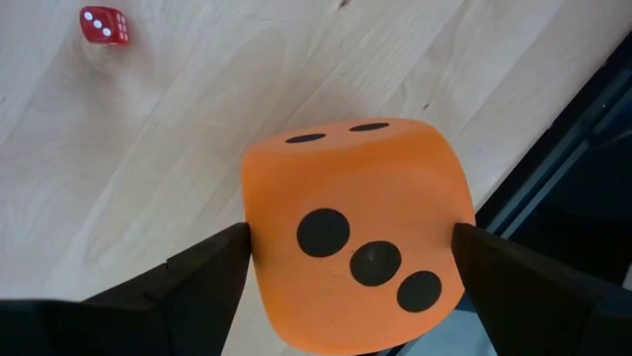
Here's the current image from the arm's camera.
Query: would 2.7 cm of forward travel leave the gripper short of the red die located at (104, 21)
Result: Yes
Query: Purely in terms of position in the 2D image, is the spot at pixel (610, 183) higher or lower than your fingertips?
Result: Higher
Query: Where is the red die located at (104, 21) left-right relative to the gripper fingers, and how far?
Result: 0.097 m left
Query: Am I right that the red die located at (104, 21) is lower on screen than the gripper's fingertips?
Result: No
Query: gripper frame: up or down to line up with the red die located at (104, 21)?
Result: Up
